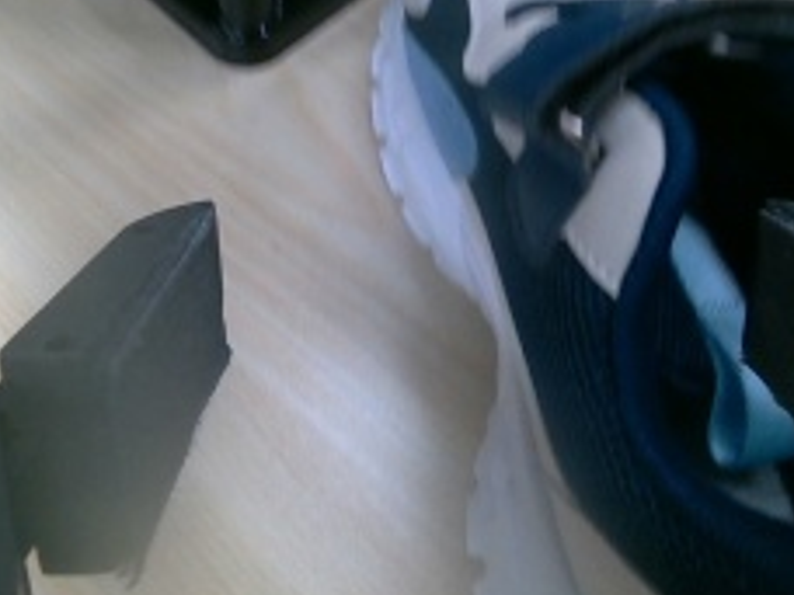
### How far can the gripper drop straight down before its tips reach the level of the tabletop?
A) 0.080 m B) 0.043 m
A) 0.080 m

